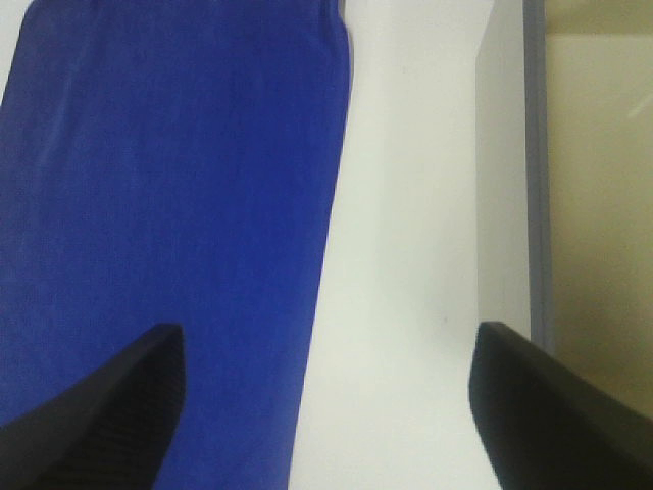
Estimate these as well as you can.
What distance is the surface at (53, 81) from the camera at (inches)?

19.5 inches

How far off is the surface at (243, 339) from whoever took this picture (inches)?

17.6 inches

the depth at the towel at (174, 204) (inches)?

18.5 inches

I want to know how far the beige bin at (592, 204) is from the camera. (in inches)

17.3 inches

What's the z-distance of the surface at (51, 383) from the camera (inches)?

17.9 inches

